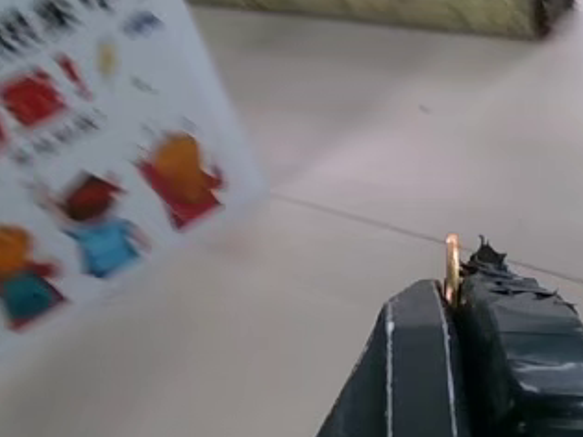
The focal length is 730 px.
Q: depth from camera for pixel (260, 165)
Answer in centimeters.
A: Estimated at 30.8 cm.
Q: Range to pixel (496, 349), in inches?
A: 2.7 in, roughly.
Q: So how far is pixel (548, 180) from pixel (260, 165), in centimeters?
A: 11.7 cm
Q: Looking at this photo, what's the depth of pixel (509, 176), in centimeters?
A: Approximately 27.7 cm.
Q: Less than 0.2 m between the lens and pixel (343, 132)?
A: No.
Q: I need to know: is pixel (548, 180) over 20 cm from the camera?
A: Yes.
